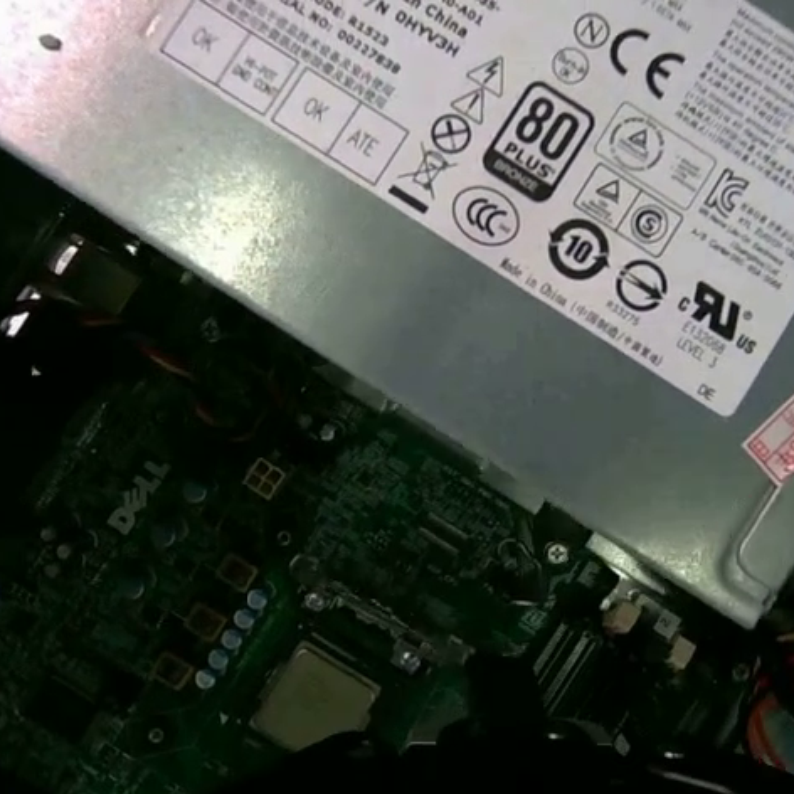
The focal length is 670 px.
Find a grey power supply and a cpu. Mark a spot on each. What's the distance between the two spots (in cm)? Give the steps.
Grey power supply: at (480, 202), depth ≈ 7.5 cm
Cpu: at (315, 693), depth ≈ 20.9 cm
Difference across the image ≈ 12.3 cm
Depth difference = 20.9 - 7.5 = 13.4 cm
Distance = √(difference across the image² + depth difference²) = √(12.3² + 13.4²) = 18.2 cm
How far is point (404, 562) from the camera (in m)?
0.217
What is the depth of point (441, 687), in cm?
21.6
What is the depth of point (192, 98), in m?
0.073
